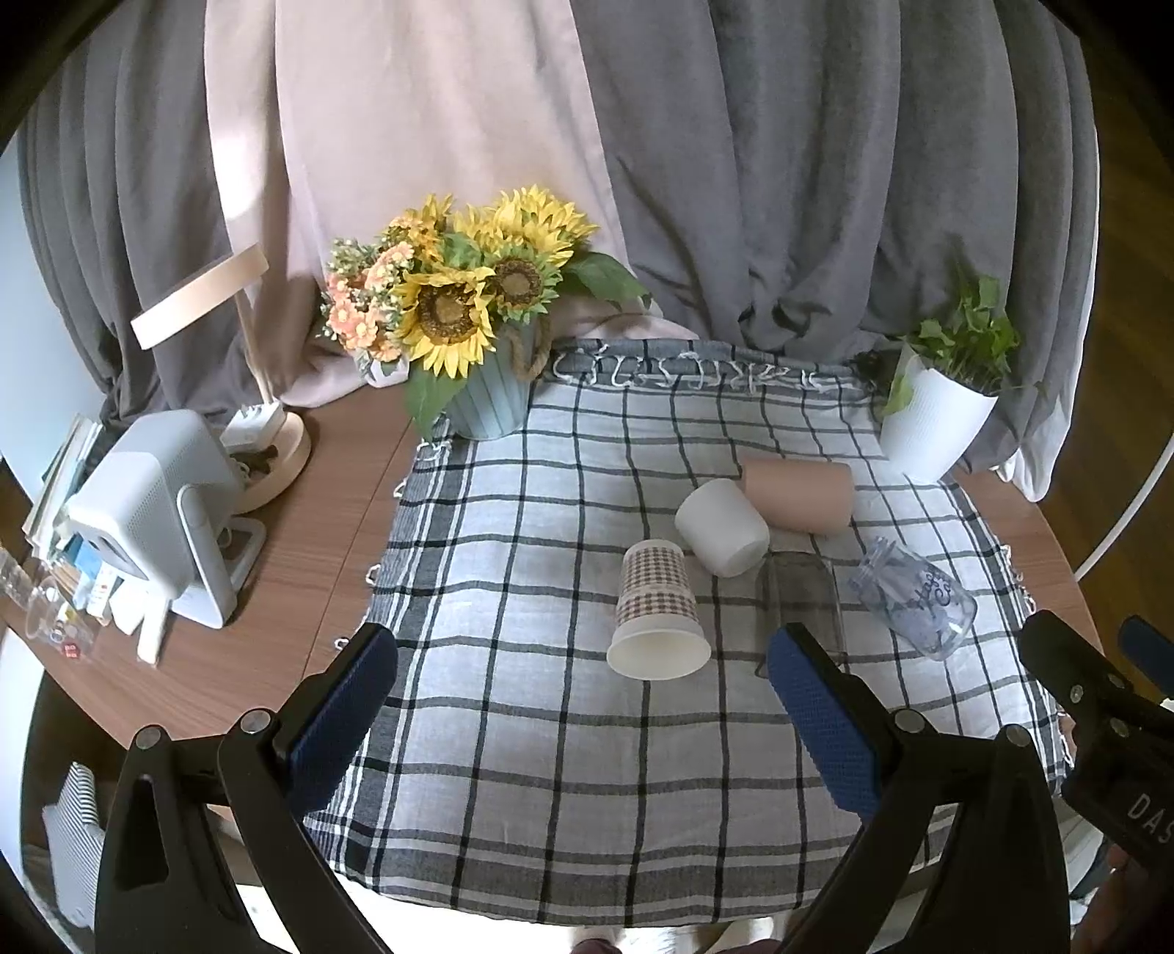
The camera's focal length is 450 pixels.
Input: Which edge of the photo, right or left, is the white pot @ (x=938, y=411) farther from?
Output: left
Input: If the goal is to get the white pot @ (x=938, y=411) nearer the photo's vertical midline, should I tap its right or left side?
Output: right
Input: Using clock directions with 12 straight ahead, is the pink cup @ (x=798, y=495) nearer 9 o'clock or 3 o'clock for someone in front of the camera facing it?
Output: 9 o'clock
